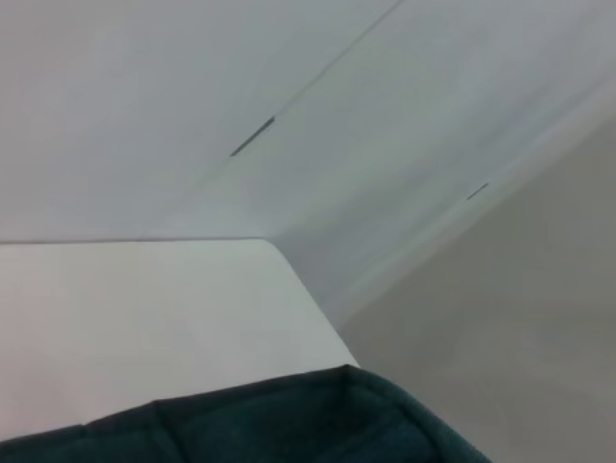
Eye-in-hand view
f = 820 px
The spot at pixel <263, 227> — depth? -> 0.820m
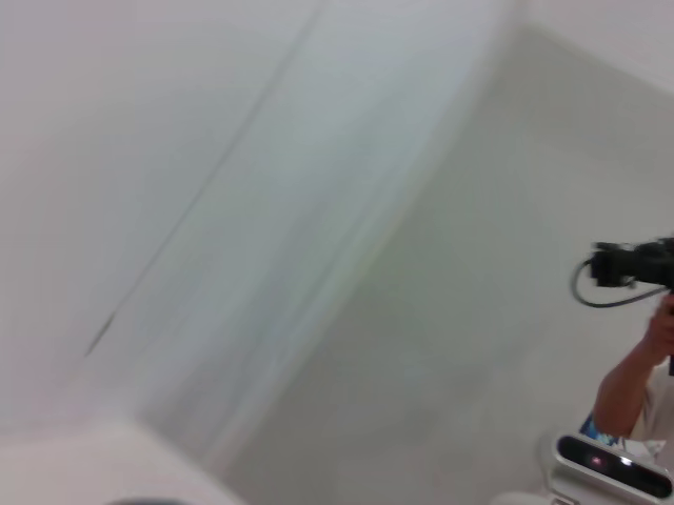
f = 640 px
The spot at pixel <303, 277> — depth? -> 1.150m
